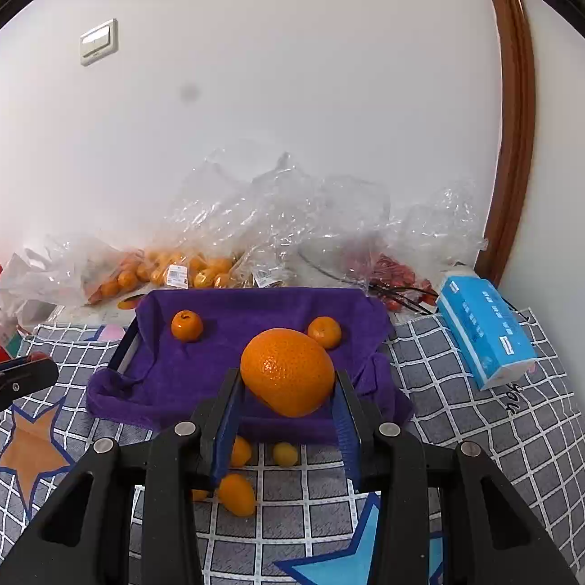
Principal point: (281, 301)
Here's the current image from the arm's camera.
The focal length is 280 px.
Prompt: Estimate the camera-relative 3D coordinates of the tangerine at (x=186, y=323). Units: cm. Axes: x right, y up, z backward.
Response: (-13.2, -2.2, -34.5)

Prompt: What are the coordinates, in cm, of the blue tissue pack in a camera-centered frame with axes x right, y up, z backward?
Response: (23.9, -5.2, -24.6)

